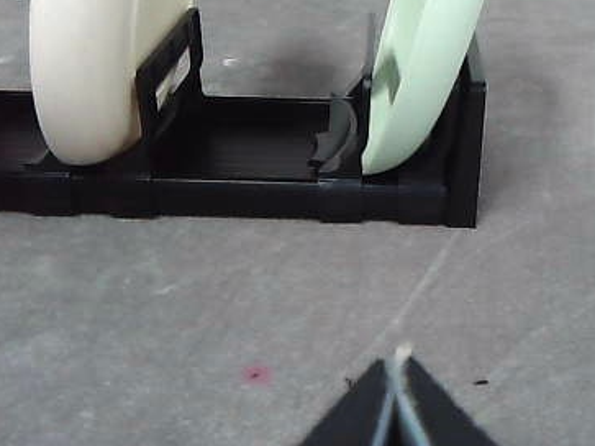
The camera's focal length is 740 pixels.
### What is the distance between the camera and pixel 426,302? Roughly is fine.
33 cm

### please estimate depth for pixel 176,268
Roughly is fine.
36 cm

### the depth at pixel 513,299? Roughly is fine.
33 cm

### Which is the closer of the two, pixel 446,72 or pixel 592,412?
pixel 592,412

### Distance of pixel 166,104 from the lens? Roughly is fine.
42 cm

### Next, the distance between pixel 426,302 and pixel 446,72. Roughly is fine.
10 cm

### What's the z-distance of pixel 104,254 from the camera? Roughly is fine.
37 cm

### Quick check: how far is pixel 513,299 from pixel 104,254? Roughly is fine.
20 cm

